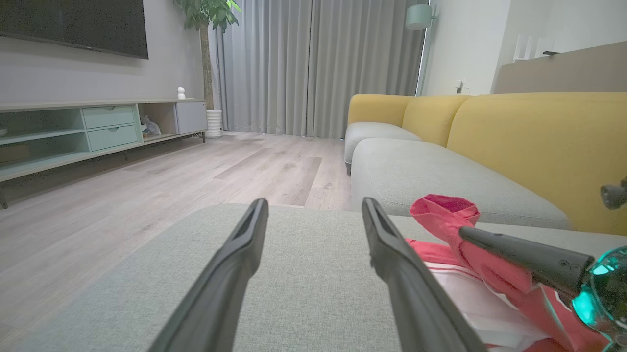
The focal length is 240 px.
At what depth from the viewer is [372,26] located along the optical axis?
3.158 metres

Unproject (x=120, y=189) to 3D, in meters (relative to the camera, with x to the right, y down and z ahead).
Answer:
(-1.201, 0.018, 1.460)

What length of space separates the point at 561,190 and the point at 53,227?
6.491ft

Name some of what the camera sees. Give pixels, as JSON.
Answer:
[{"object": "garment", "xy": [445, 210]}]

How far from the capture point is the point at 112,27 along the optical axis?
179.7 cm

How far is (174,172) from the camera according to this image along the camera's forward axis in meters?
1.810

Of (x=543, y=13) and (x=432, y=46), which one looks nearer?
(x=543, y=13)

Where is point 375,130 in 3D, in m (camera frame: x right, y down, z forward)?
(0.528, -0.469, 2.000)

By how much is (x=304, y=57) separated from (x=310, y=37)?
27.5 cm

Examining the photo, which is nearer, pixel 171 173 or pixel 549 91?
pixel 549 91

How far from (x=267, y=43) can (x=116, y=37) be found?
1993 mm

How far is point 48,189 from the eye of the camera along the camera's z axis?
4.543 ft

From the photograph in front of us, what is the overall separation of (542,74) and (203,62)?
10.567 ft

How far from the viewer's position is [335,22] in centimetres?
319.8

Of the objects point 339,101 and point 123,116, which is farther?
point 339,101

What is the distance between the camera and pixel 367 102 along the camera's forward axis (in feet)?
8.885

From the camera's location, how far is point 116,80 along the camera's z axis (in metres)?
1.974

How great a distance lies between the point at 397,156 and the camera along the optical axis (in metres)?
1.038
